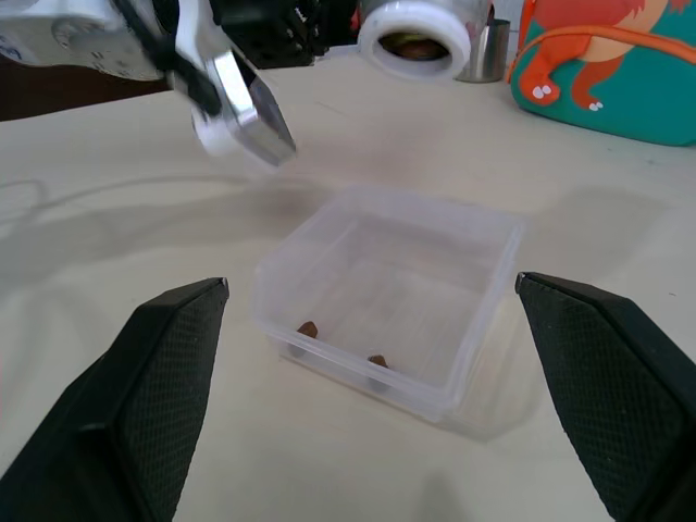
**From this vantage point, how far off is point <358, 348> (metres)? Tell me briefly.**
Point <358, 348> sits 0.222 metres from the camera.

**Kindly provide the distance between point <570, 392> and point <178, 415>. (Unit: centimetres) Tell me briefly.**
The actual distance between point <570, 392> and point <178, 415> is close to 7.1 centimetres.

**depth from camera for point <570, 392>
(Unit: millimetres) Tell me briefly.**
Along the camera's viewing axis, point <570, 392> is 81 millimetres out.

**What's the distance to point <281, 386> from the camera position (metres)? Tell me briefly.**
Along the camera's viewing axis, point <281, 386> is 0.207 metres out.

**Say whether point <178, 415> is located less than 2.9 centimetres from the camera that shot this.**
Nope

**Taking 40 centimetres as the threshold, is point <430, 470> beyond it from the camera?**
Nope

